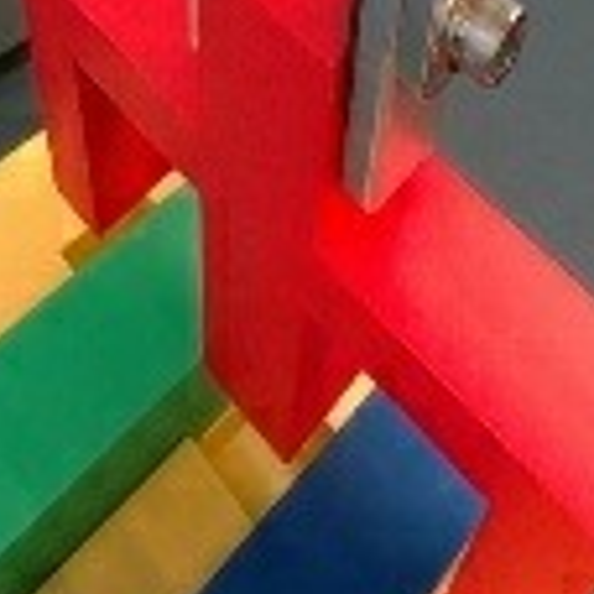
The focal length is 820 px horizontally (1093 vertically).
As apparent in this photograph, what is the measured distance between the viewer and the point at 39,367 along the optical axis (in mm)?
205

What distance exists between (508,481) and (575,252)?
0.238 metres

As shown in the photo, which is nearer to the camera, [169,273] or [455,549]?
[455,549]

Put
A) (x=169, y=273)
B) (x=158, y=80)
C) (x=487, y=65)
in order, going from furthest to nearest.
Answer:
(x=169, y=273) → (x=158, y=80) → (x=487, y=65)

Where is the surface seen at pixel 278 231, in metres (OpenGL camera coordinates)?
(-0.004, 0.009, -0.155)

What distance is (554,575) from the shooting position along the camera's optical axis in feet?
0.469

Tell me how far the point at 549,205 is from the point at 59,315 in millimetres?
237

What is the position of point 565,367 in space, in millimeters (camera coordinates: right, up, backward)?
(46, -9, -143)

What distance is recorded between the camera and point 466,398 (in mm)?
140

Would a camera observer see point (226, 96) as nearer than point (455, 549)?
Yes

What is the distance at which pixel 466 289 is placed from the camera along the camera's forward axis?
14.8cm

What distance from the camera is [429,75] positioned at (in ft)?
0.385

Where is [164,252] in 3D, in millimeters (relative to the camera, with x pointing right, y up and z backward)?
(-37, 9, -226)

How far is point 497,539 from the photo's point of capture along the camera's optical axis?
150 millimetres

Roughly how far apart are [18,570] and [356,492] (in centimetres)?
8.3

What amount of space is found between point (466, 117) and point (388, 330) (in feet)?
0.851

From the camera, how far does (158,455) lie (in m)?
0.227

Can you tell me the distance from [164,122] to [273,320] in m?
0.039

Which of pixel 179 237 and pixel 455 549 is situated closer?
pixel 455 549

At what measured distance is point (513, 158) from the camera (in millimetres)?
378

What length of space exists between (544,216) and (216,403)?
0.189 meters

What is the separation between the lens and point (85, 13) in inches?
6.81

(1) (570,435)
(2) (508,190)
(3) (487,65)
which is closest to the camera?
(3) (487,65)
